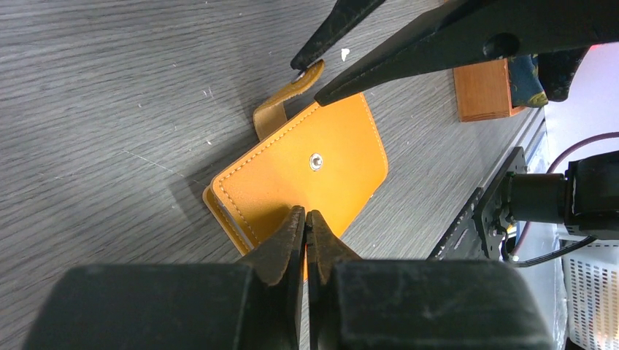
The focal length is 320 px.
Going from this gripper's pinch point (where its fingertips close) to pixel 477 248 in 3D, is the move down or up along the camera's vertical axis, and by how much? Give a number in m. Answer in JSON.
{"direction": "down", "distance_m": 0.065}

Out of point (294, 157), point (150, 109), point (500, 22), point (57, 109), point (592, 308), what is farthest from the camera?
point (592, 308)

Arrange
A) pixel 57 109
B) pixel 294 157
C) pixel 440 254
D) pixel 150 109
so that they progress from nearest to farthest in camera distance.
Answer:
pixel 57 109 → pixel 150 109 → pixel 294 157 → pixel 440 254

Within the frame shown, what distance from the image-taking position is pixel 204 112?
14.3cm

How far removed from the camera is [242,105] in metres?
0.157

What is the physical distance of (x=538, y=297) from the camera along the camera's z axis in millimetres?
562

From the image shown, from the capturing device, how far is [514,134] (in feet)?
1.574

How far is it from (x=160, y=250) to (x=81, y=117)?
0.191 ft

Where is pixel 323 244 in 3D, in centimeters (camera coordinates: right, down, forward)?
(0.4, 2.1, 9.7)

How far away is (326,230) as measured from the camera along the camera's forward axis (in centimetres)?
11.1

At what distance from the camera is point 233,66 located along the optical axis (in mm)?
153

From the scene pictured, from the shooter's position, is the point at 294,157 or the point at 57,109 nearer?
the point at 57,109

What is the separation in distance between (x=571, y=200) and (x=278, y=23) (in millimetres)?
377

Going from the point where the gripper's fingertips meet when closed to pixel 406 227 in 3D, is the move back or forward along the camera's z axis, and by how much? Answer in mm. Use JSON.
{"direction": "forward", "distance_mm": 112}

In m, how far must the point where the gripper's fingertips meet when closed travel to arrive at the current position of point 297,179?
0.017

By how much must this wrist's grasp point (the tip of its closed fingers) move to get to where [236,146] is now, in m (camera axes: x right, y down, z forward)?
(-0.033, -0.033, 0.005)

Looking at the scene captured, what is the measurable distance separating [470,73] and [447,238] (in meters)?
0.168

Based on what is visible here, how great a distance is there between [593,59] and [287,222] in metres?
0.675

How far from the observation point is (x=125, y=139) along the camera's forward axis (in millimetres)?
121

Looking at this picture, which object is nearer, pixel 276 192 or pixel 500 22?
pixel 500 22

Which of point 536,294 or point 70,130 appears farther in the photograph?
point 536,294

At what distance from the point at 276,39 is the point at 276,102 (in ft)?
0.134

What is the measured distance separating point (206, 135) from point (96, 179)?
0.047 metres

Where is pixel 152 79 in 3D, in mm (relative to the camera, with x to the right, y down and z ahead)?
(-64, -40, 128)

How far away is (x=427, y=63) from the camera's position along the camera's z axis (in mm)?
107

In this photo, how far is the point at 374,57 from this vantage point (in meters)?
0.121

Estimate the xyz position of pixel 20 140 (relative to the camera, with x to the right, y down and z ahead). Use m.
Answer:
(-0.093, -0.012, 0.101)
